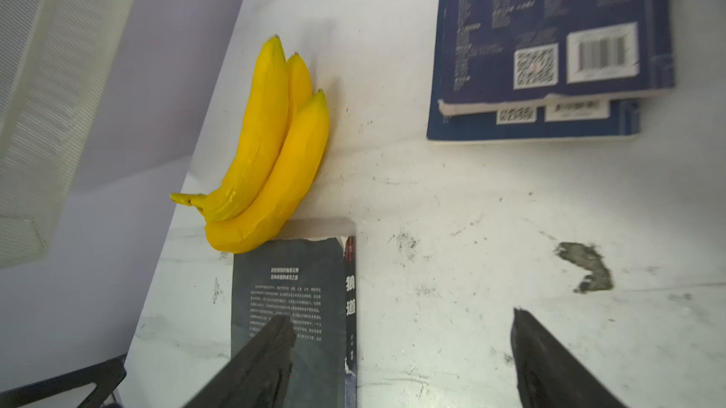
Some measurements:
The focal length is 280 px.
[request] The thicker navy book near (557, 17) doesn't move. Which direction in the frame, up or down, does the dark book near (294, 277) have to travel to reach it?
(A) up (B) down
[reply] A
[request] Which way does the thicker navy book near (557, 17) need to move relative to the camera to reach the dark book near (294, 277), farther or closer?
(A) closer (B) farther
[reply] B
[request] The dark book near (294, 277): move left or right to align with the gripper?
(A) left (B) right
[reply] B
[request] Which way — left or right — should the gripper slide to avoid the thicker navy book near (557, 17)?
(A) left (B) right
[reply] A
